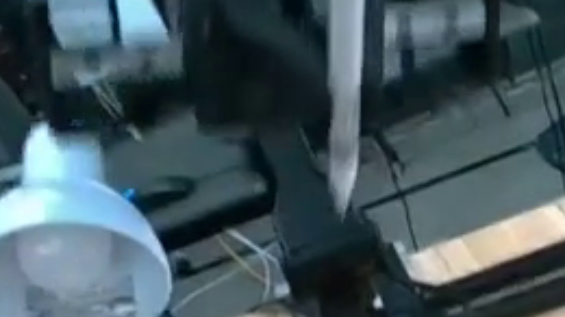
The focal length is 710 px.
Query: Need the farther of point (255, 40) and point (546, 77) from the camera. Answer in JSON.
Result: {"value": "point (546, 77)"}
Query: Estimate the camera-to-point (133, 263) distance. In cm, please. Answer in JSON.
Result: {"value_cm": 45.2}
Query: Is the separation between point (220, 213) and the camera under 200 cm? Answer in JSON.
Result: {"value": true}
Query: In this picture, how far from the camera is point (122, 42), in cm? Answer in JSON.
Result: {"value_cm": 26.9}
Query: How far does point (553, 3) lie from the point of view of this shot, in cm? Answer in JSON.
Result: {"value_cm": 337.9}
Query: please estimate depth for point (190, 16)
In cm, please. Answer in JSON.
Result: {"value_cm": 25.5}
